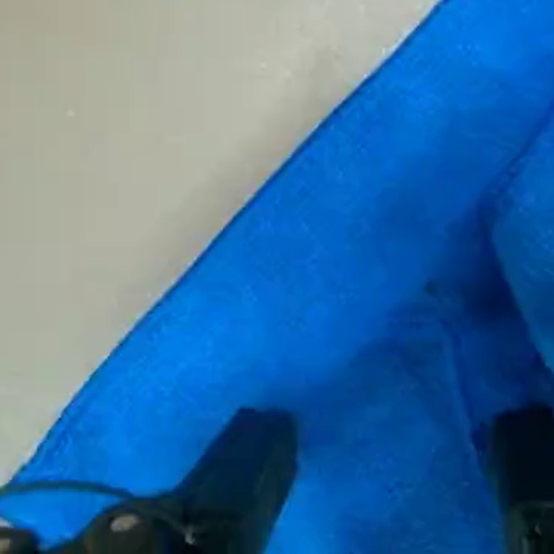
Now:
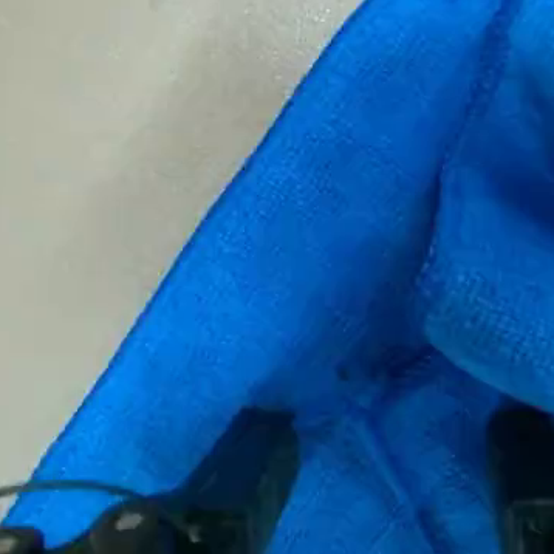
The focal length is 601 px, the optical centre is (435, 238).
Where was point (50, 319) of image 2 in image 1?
[166, 194]
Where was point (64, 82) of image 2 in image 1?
out of view
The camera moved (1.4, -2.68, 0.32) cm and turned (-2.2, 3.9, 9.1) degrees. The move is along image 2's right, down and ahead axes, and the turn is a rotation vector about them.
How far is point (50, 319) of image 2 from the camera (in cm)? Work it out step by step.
In image 1: (166, 194)
Lens distortion: small
With the camera's turn undone = (166, 194) rotated by (2.2, -3.9, -9.1) degrees = (109, 217)
Disparity in y = 217 - 319 = -102 px
Pixels from centre = 217 - 238 = -21 px
Depth = (focal length * move down - pixels from centre * move ahead) / disparity = (601 * (-2.68) - (-21) * 0.32) / (-102) = (-1610.68 - (-6.72)) / (-102) = -1603.96 / (-102) = 15.7 cm
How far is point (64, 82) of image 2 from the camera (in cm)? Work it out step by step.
In image 1: out of view, so can't triangulate
Depth by eye ~ 14.4 cm
